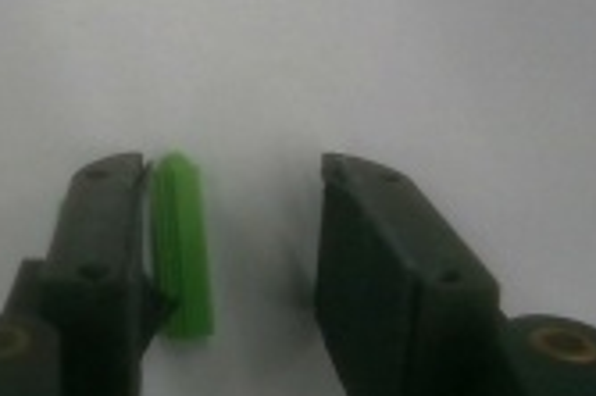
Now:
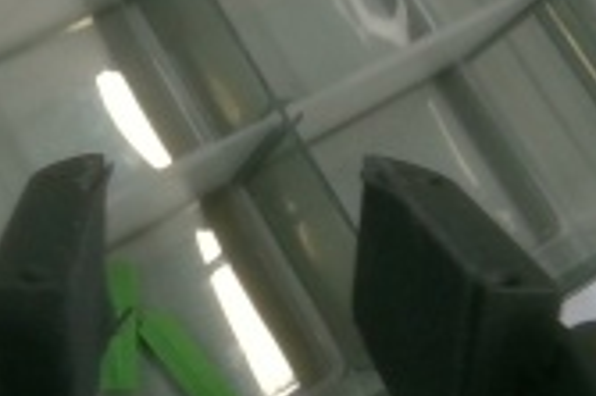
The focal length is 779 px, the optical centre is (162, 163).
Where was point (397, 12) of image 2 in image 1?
out of view
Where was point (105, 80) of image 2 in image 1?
out of view
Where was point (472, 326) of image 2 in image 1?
on the gripper
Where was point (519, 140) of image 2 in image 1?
out of view
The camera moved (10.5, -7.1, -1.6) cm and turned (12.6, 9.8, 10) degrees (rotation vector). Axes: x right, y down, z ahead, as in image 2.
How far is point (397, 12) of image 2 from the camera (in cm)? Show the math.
In image 1: out of view, so can't triangulate
Depth by eye: about 18.5 cm
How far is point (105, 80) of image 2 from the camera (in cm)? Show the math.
In image 1: out of view, so can't triangulate
Depth by eye: about 17.1 cm
